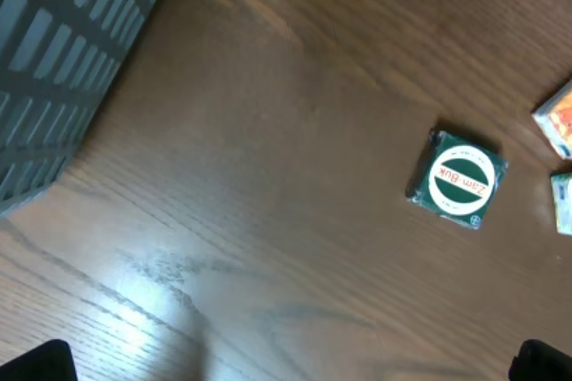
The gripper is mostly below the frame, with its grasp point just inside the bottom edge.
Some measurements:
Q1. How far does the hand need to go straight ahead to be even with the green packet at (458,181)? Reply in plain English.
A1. 10.4 inches forward.

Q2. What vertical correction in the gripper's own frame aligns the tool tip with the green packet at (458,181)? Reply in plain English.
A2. You'd move 2.7 inches down.

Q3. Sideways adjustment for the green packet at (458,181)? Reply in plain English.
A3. Something like 5.3 inches right.

